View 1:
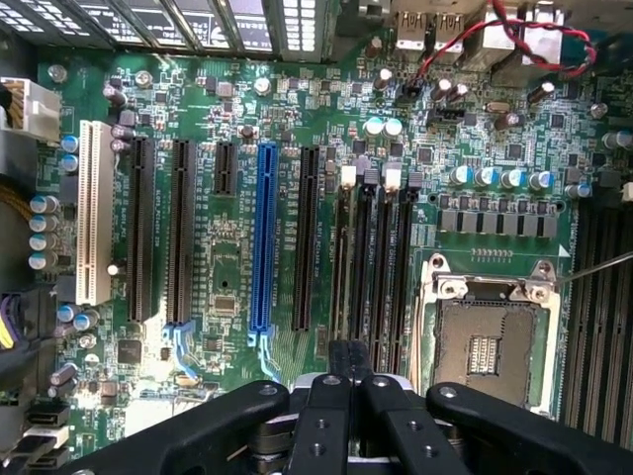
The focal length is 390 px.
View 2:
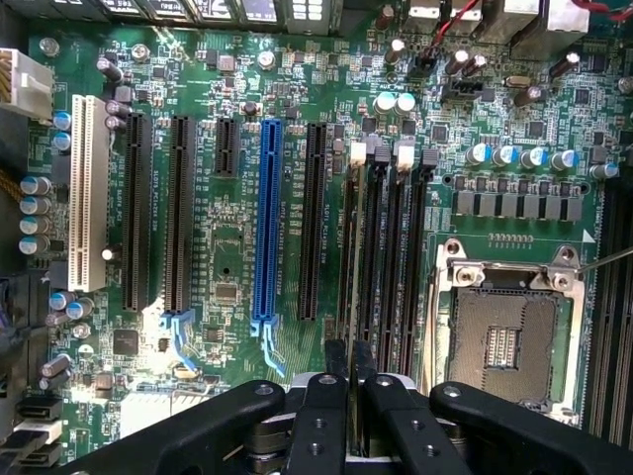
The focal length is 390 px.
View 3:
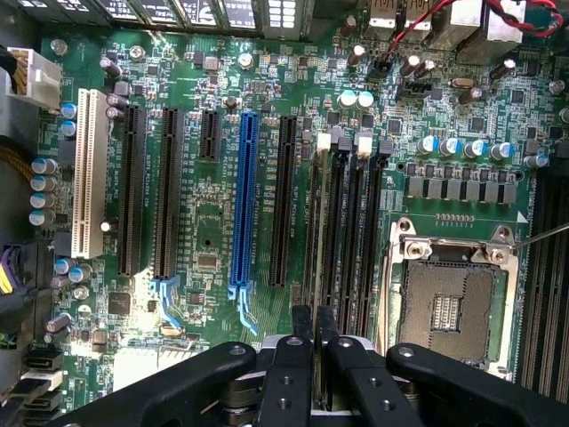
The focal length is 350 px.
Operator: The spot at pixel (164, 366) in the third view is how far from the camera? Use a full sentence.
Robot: The spot at pixel (164, 366) in the third view sits 18.8 cm from the camera.
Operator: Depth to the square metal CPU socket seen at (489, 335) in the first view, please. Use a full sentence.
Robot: As far as I can tell, the square metal CPU socket seen at (489, 335) in the first view is 19.9 cm from the camera.
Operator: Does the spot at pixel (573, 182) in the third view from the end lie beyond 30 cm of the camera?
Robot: No.
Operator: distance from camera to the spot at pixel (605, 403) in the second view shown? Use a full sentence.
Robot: The camera sees the spot at pixel (605, 403) in the second view shown at a depth of 18.9 cm.
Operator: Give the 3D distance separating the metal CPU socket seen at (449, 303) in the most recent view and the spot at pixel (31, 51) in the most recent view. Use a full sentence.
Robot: Measured point to point, the metal CPU socket seen at (449, 303) in the most recent view and the spot at pixel (31, 51) in the most recent view are 24.6 cm apart.
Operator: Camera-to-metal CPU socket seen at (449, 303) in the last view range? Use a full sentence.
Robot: Along the camera's viewing axis, the metal CPU socket seen at (449, 303) in the last view is 19.3 cm out.
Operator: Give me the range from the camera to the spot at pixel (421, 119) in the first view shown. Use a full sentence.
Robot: The depth at the spot at pixel (421, 119) in the first view shown is 19.3 cm.
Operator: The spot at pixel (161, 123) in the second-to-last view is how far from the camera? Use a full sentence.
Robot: The distance from the camera to the spot at pixel (161, 123) in the second-to-last view is 17.9 cm.
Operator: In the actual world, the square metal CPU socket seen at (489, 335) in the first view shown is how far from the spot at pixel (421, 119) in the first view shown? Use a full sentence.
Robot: Measured point to point, the square metal CPU socket seen at (489, 335) in the first view shown and the spot at pixel (421, 119) in the first view shown are 11.6 cm apart.
